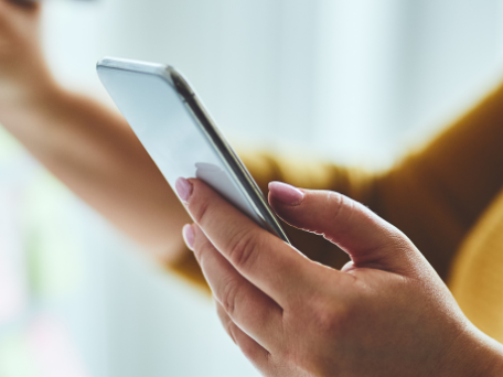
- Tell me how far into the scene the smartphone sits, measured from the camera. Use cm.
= 34.2
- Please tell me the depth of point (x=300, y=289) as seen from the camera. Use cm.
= 33.1
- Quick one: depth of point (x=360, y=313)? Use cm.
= 32.6
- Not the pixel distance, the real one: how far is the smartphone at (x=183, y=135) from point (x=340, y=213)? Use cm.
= 7.7
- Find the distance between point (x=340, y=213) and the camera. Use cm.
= 33.6
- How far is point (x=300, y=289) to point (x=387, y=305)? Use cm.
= 3.8
